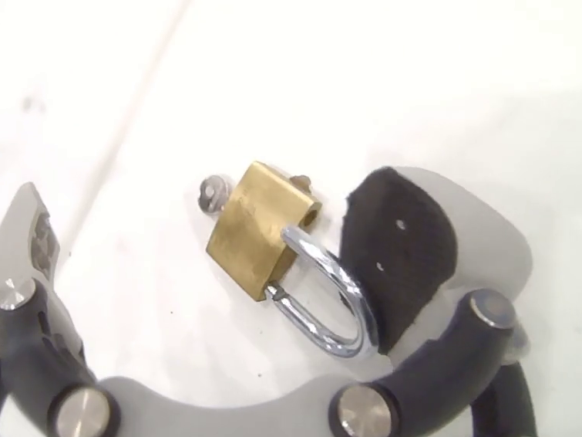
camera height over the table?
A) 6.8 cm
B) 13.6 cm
B) 13.6 cm

